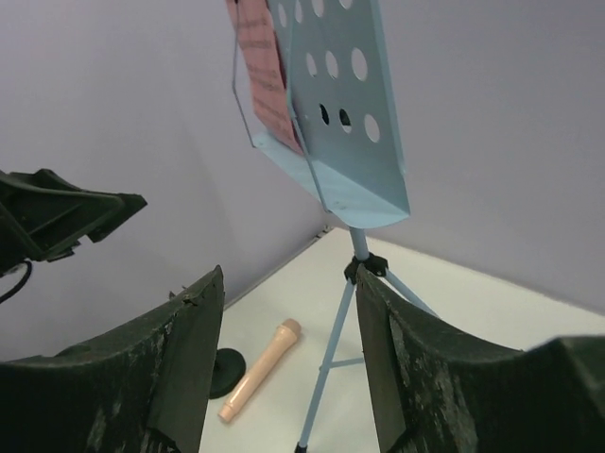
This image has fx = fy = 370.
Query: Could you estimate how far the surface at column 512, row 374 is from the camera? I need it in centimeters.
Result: Approximately 4.3 centimeters.
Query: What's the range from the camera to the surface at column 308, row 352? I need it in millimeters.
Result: Approximately 755 millimeters.
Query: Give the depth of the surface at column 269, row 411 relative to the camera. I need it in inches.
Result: Approximately 26.2 inches.
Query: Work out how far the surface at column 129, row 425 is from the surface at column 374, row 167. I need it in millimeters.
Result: Approximately 242 millimeters.
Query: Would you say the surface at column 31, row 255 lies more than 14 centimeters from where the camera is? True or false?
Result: True.
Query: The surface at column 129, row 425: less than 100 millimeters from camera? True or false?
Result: True.
